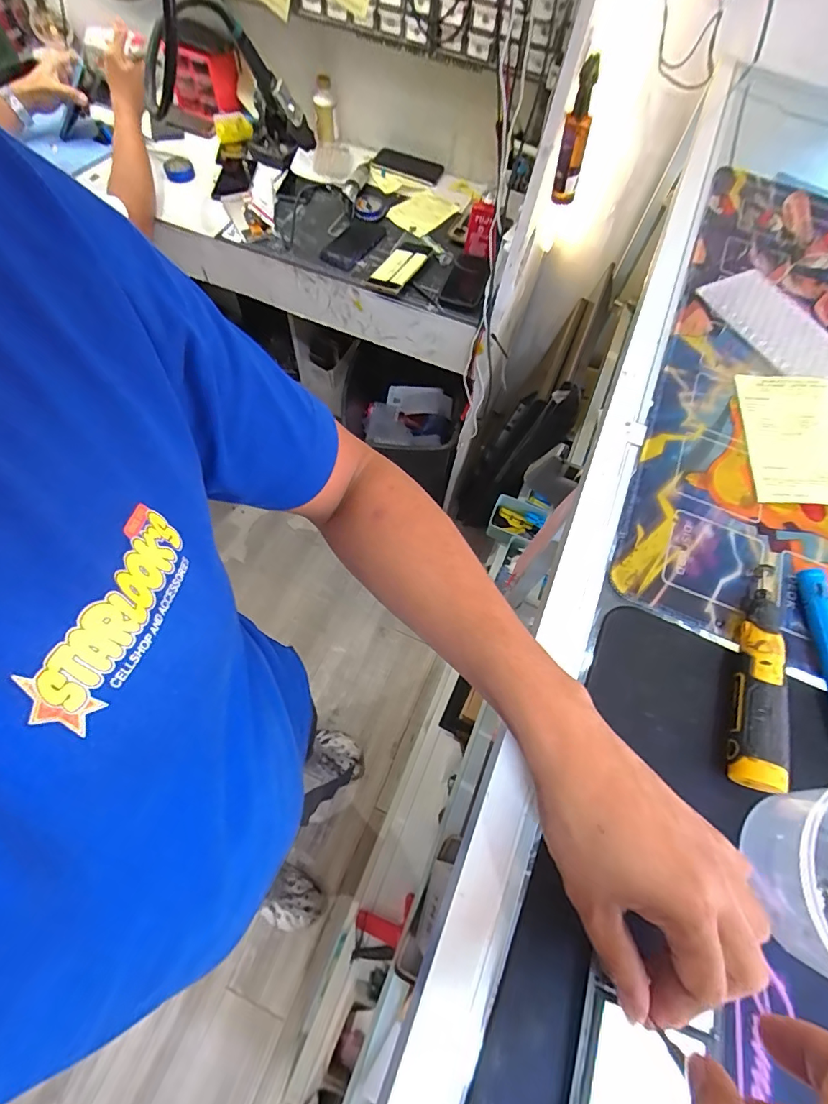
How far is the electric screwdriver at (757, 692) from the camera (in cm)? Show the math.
Opposite edges: (759, 565), (759, 792)
Real span across the line of sight ≈ 16.2 cm
Span in pixels = 792 − 565 = 227 px
Focal length ≈ 470 px
Depth = focal length × real span / span in pixels = 470 × 16.2 / 227 = 33.5 cm
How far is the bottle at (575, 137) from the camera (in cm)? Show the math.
Opposite edges: (591, 53), (561, 205)
Real span across the line of sight ≈ 22.6 cm
Span in pixels = √((591 − 561)² + (205 − 53)²) = 155 px
Depth = focal length × real span / span in pixels = 470 × 22.6 / 155 = 68.5 cm
